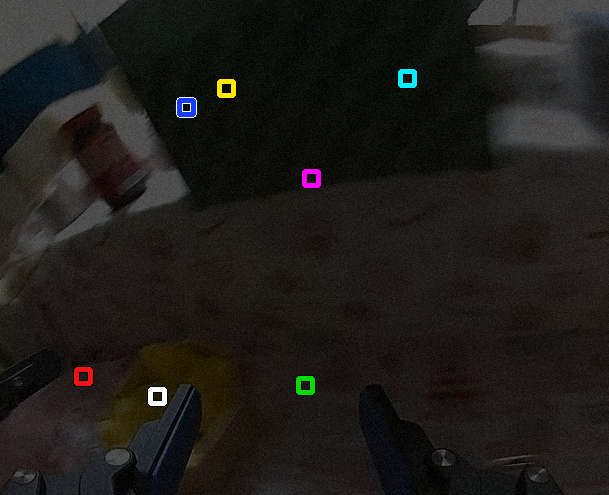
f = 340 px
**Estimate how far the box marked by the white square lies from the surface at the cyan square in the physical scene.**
28.6cm

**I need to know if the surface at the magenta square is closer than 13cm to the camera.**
no

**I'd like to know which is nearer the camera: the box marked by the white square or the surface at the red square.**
the box marked by the white square

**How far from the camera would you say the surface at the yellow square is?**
14.3cm

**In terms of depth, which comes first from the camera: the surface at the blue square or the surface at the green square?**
the surface at the blue square

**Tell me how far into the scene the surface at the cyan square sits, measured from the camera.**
12.2cm

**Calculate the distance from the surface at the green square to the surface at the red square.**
31.1cm

